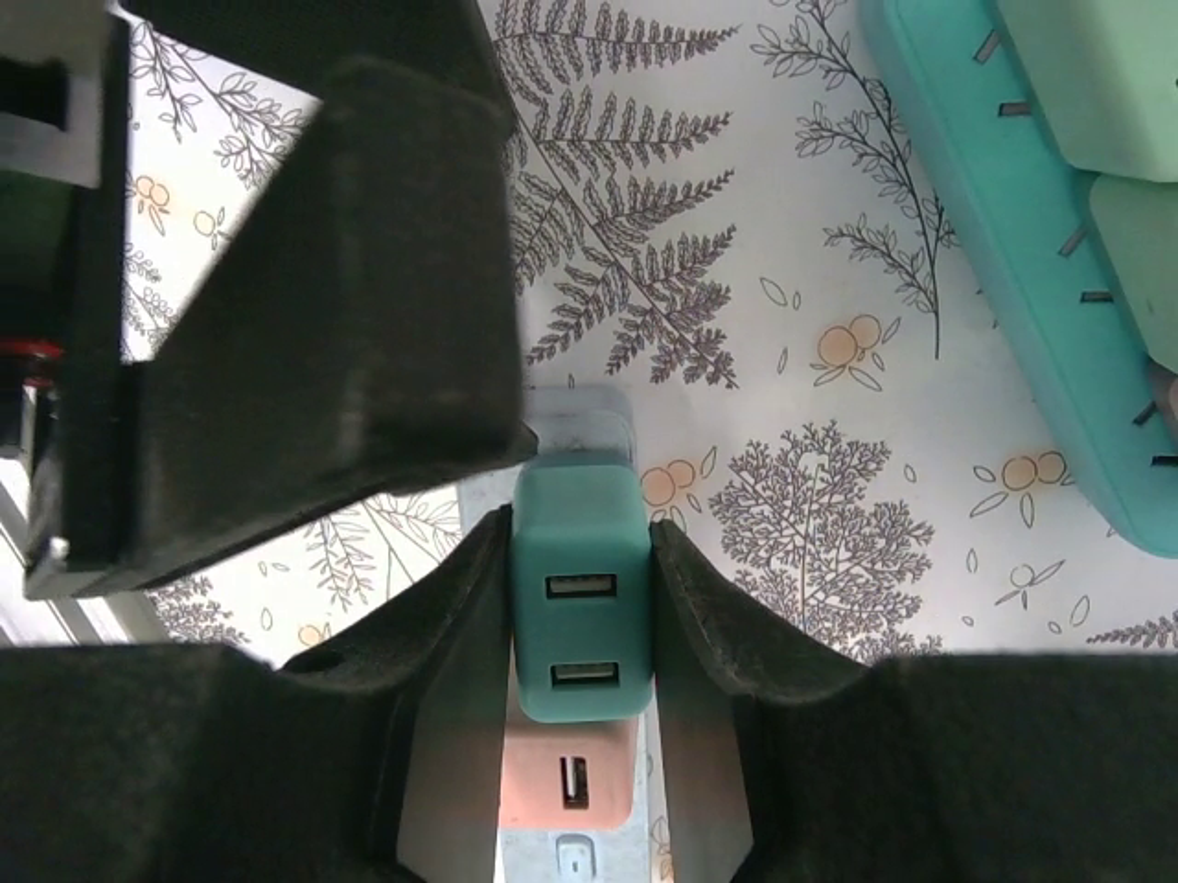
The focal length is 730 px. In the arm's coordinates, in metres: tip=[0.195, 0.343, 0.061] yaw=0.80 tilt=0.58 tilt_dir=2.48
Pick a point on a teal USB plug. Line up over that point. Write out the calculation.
Teal USB plug: pixel (578, 607)
Where the gripper would land: (584, 531)
Error right in the picture ≈ 0.001 m
Error up in the picture ≈ -0.005 m
Picture right, in the arm's axes = (cos(yaw), sin(yaw)) = (cos(0.80), sin(0.80)) = (0.697, 0.717)
Picture up, in the arm's axes = (-sin(yaw), cos(yaw)) = (-0.717, 0.697)
Move = error right × picture right + error up × picture up = 0.001 × (0.697, 0.717) + (-0.005) × (-0.717, 0.697) = (0.004, -0.003) m
New position = tip + move = (0.195, 0.343) + (0.004, -0.003) = (0.199, 0.340) m
Length of the move = √(0.004² + (-0.003)²) = 0.005 m
Lined up already (within 0.02 m)? 0.005 < 0.02, so yes
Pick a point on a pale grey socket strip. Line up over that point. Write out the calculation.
Pale grey socket strip: pixel (586, 420)
Where the gripper would land: (584, 531)
Error right in the picture ≈ -0.003 m
Error up in the picture ≈ 0.016 m
Picture right, in the arm's axes = (cos(yaw), sin(yaw)) = (cos(0.80), sin(0.80)) = (0.697, 0.717)
Picture up, in the arm's axes = (-sin(yaw), cos(yaw)) = (-0.717, 0.697)
Move = error right × picture right + error up × picture up = -0.003 × (0.697, 0.717) + 0.016 × (-0.717, 0.697) = (-0.014, 0.009) m
New position = tip + move = (0.195, 0.343) + (-0.014, 0.009) = (0.181, 0.352) m
Length of the move = √((-0.014)² + 0.009²) = 0.017 m
Lined up already (within 0.02 m)? 0.017 < 0.02, so yes
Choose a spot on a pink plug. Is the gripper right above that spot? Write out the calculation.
Pink plug: pixel (573, 773)
Where the gripper would land: (584, 531)
Error right in the picture ≈ -0.001 m
Error up in the picture ≈ -0.042 m
Picture right, in the arm's axes = (cos(yaw), sin(yaw)) = (cos(0.80), sin(0.80)) = (0.697, 0.717)
Picture up, in the arm's axes = (-sin(yaw), cos(yaw)) = (-0.717, 0.697)
Move = error right × picture right + error up × picture up = -0.001 × (0.697, 0.717) + (-0.042) × (-0.717, 0.697) = (0.029, -0.030) m
New position = tip + move = (0.195, 0.343) + (0.029, -0.030) = (0.224, 0.313) m
Length of the move = √(0.029² + (-0.030)²) = 0.042 m
Lined up (within 0.02 m)? 0.042 ≥ 0.02, so no
